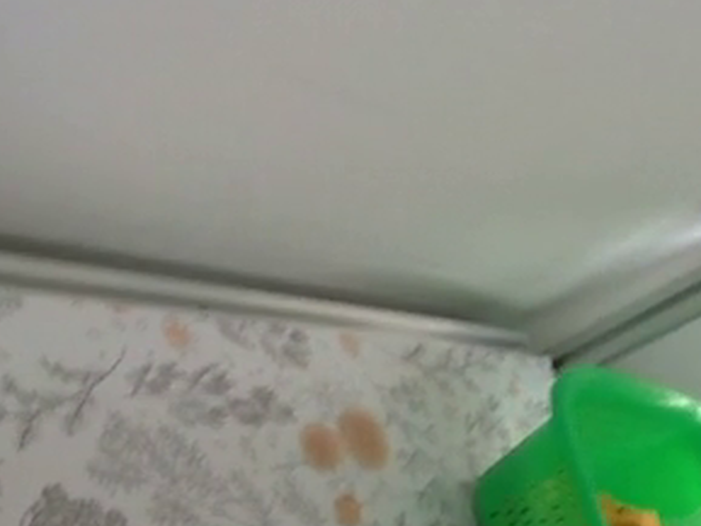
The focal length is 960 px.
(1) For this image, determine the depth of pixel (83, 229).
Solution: roughly 19.1 in
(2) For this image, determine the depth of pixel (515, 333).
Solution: roughly 31.3 in
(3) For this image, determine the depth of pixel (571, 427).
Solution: roughly 21.2 in
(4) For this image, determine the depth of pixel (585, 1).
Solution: roughly 17.9 in
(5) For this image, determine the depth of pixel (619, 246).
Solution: roughly 28.7 in
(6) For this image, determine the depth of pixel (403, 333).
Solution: roughly 25.8 in
